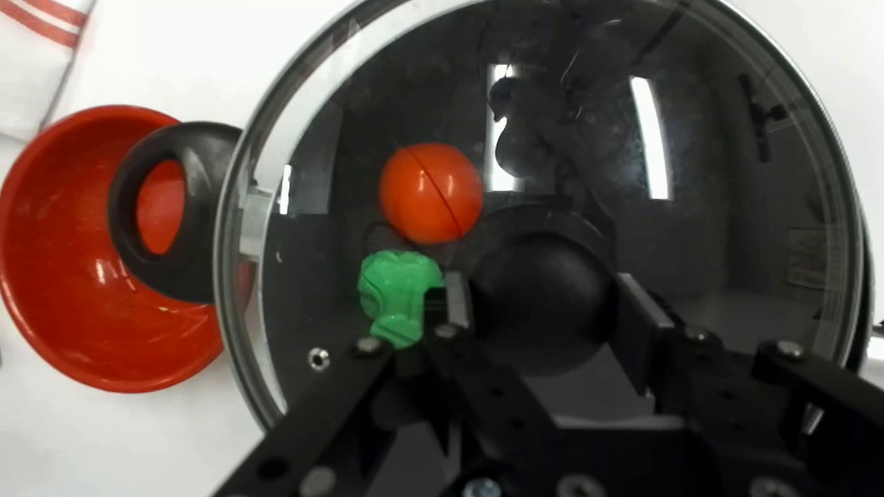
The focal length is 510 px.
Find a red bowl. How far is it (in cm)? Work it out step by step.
Pixel: (65, 276)
Edge pixels: (70, 115), (125, 392)
Size in pixels = √((125 − 70)² + (392 − 115)²) = 282 px
True size ≈ 15.8 cm
Depth = focal length × true size / size in pixels = 510 × 15.8 / 282 = 28.6 cm
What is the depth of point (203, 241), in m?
0.227
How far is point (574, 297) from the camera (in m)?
0.158
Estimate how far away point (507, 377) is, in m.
0.101
